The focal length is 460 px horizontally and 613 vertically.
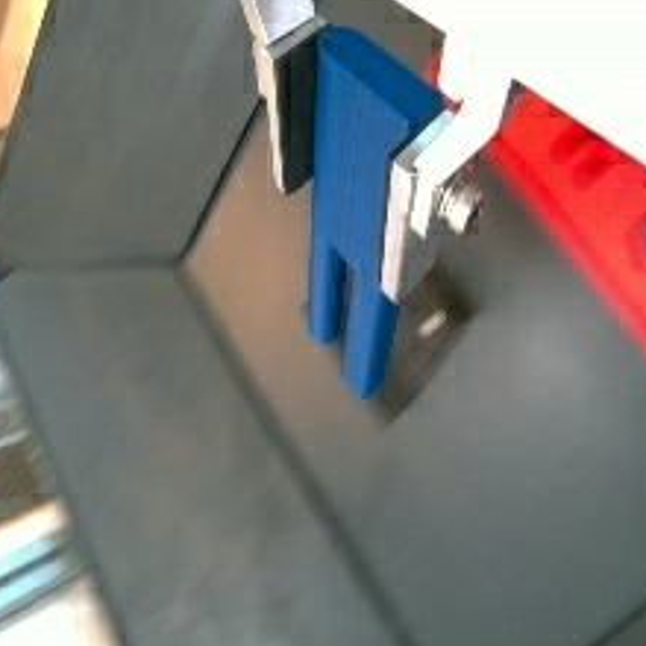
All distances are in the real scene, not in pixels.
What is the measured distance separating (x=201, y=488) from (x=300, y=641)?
0.150 metres

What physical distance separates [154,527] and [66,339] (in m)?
0.200

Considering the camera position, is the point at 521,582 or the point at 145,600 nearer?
the point at 521,582

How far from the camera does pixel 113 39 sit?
1.515 ft

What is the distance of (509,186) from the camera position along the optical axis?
380mm

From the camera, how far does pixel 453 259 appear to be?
40.8cm

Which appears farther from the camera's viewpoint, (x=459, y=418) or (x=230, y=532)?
(x=230, y=532)

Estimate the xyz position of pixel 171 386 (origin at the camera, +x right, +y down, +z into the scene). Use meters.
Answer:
(-0.170, 0.053, 0.520)

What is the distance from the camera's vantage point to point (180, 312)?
0.555m

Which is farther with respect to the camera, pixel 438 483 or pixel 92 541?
pixel 92 541

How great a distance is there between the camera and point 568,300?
36.4cm

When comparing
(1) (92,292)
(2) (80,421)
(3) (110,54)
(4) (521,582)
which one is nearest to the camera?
(4) (521,582)

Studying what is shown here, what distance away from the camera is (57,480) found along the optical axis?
0.477 meters

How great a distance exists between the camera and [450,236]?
40.8 cm

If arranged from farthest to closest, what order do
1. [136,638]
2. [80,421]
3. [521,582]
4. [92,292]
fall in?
[92,292], [80,421], [136,638], [521,582]

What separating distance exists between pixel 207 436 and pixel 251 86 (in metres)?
0.288

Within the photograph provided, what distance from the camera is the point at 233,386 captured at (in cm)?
52.5

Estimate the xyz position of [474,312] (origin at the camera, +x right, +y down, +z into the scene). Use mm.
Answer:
(133, -7, 400)

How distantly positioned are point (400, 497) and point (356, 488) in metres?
0.047

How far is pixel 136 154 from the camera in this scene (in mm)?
513

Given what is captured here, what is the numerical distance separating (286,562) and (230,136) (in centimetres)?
34.7

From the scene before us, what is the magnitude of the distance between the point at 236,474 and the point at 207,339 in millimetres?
127

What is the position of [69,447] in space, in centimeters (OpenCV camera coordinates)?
(-26.9, 9.9, 48.9)
